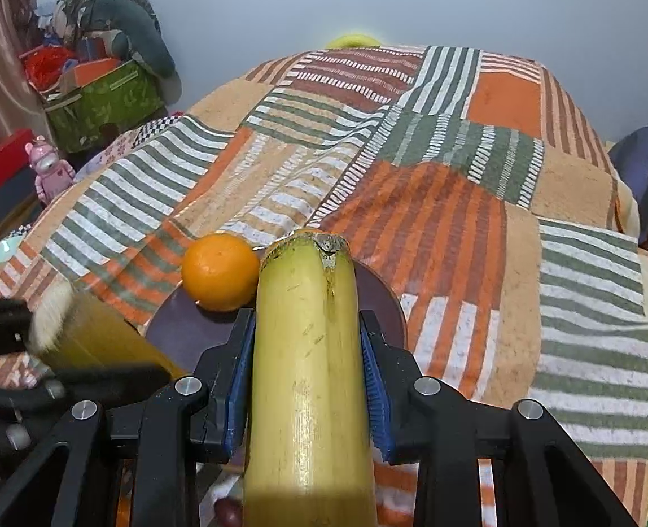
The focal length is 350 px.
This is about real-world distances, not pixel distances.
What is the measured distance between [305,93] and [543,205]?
369 mm

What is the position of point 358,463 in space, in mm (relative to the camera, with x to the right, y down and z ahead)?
(9, 48, 74)

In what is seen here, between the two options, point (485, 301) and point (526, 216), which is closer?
point (485, 301)

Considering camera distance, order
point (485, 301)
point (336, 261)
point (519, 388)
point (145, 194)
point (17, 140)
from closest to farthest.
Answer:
point (336, 261), point (519, 388), point (485, 301), point (145, 194), point (17, 140)

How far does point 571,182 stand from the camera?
1.153 ft

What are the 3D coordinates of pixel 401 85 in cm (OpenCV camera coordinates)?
(12.8, -28.1, 49.8)

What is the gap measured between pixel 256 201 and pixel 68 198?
0.854 ft

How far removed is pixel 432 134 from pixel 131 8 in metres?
1.50

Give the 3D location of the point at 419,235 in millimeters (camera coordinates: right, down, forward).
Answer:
(85, -24, 304)

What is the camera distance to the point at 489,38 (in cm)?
95.6

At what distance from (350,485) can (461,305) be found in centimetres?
20.1

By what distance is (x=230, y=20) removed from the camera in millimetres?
1157

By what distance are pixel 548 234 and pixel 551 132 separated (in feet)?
0.77

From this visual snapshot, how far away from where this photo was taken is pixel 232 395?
0.257ft

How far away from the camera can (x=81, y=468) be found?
0.155ft

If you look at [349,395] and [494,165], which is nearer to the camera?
[349,395]

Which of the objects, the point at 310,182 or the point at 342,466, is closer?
the point at 342,466

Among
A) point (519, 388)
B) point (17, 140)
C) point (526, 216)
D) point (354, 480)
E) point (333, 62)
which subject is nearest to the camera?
point (354, 480)

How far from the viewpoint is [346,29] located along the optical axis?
3.593 feet

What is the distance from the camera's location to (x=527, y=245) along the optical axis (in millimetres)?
274

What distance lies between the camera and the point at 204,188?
0.41m

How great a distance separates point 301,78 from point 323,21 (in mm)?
853

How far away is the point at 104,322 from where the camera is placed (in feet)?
0.36
